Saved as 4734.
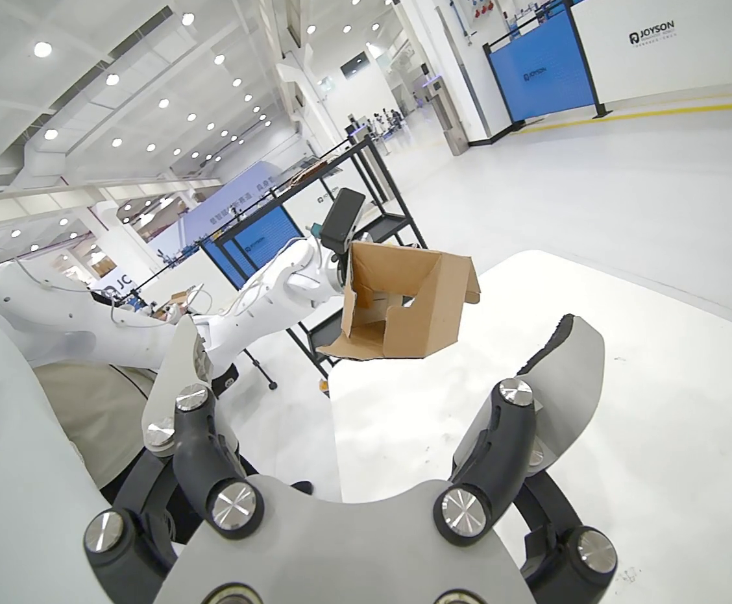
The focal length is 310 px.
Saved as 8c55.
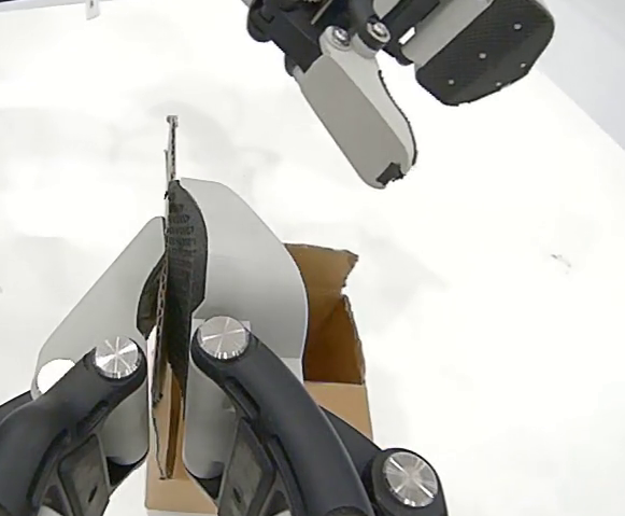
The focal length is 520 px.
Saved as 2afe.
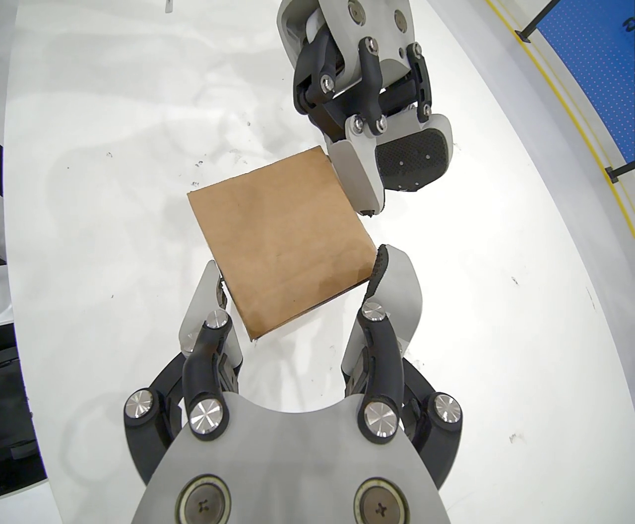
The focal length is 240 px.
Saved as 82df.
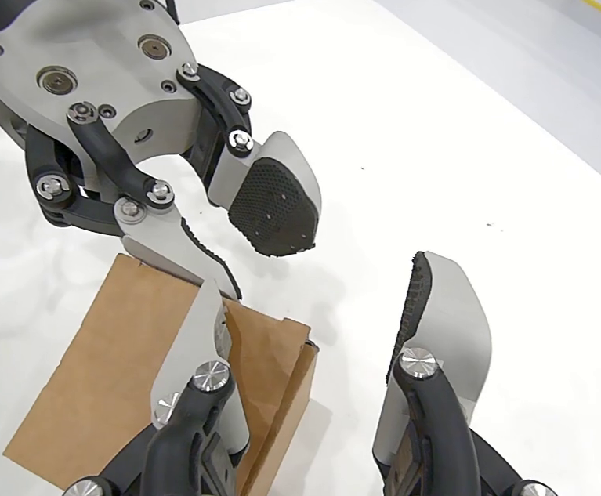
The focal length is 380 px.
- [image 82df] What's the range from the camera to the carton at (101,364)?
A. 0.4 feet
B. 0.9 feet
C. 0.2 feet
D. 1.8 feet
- A.
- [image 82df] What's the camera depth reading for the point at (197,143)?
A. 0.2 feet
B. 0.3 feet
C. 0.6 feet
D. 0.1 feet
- C.
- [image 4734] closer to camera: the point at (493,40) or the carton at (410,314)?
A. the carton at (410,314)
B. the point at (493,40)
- A.
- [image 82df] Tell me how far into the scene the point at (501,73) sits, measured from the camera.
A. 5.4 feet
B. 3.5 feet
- A.
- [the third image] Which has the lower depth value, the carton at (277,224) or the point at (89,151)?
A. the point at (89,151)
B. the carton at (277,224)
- B.
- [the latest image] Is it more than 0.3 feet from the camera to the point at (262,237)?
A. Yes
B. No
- A.
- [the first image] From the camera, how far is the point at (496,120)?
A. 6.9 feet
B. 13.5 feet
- B.
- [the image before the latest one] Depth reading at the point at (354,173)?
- 0.4 feet
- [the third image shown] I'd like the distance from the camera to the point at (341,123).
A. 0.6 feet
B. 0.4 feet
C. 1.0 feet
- B.
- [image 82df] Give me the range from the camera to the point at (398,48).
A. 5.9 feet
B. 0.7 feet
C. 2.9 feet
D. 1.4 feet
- D.
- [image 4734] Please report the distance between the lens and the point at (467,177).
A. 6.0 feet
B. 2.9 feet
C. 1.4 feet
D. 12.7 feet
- D.
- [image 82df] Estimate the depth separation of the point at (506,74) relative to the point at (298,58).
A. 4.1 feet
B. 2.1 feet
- A.
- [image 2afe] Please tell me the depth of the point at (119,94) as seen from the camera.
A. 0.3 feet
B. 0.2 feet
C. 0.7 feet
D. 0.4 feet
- C.
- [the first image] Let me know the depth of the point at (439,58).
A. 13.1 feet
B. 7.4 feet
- A.
